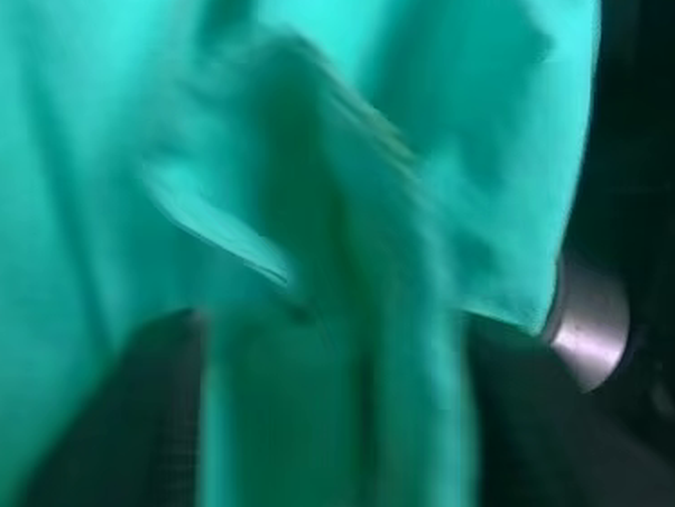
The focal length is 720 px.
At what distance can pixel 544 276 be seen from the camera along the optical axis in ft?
0.337

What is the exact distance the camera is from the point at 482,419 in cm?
7.5

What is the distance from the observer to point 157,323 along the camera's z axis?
0.087m

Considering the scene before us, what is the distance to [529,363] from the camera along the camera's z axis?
0.079 m

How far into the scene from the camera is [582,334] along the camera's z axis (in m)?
0.291

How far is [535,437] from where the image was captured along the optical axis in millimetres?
72

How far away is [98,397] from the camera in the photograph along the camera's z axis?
0.077m
